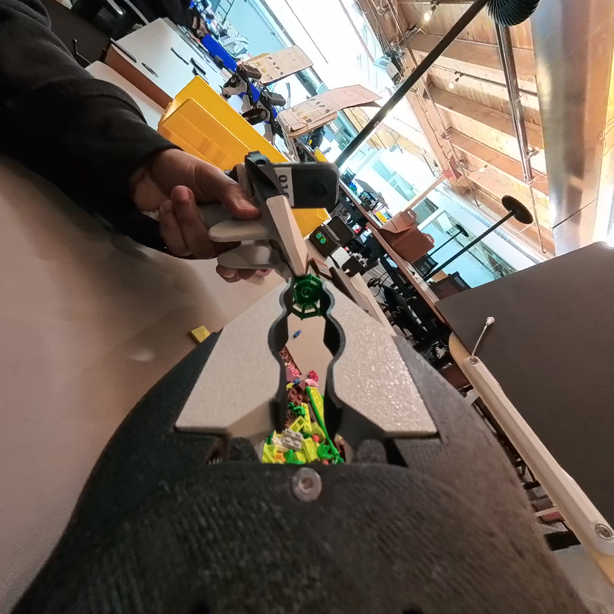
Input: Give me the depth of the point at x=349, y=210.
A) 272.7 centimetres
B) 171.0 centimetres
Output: A) 272.7 centimetres
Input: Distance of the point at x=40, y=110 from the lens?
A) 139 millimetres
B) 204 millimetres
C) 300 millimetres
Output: B) 204 millimetres
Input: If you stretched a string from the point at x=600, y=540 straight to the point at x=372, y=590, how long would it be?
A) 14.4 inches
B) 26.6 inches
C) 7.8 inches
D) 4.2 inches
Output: A) 14.4 inches
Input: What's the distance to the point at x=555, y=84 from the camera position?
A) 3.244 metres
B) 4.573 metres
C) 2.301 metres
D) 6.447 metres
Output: C) 2.301 metres
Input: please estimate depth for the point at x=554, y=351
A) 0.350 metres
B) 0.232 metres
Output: A) 0.350 metres
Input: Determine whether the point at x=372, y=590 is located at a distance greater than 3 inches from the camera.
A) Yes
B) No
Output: B) No
